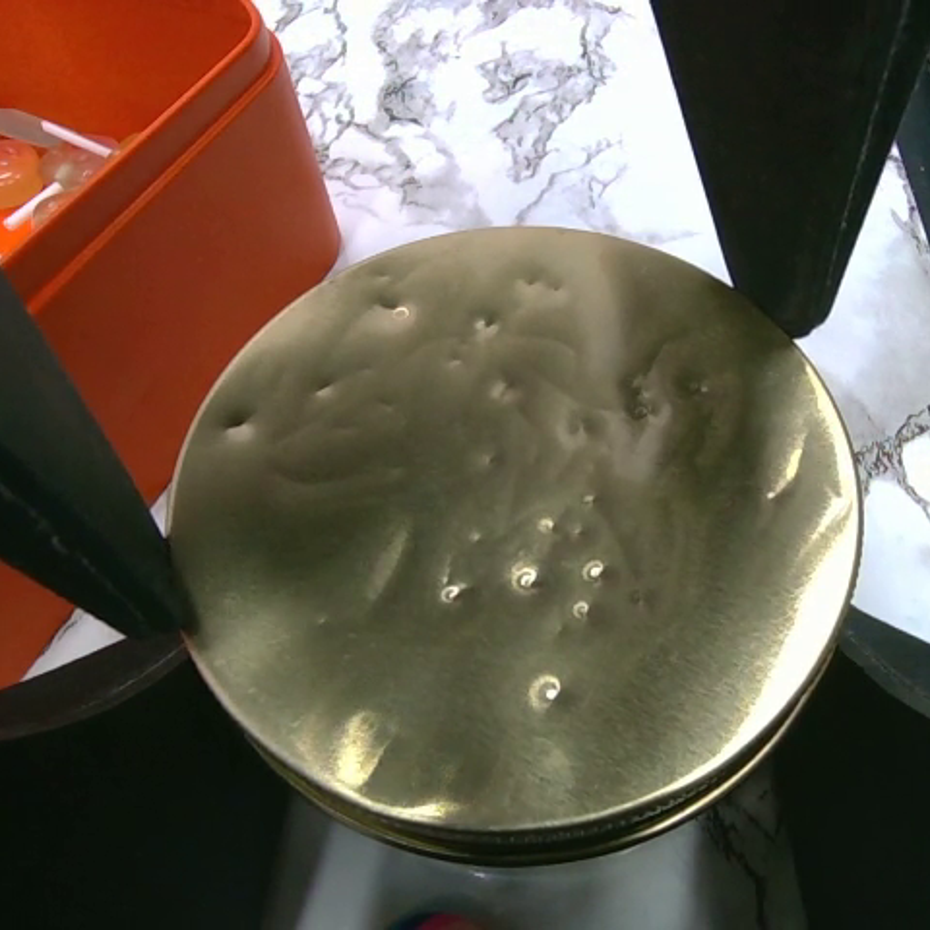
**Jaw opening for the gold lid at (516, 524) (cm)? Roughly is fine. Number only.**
8

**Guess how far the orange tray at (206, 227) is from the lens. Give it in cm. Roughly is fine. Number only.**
15

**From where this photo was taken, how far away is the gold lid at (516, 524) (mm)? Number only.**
85

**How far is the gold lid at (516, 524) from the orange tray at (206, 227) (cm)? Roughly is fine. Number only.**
11

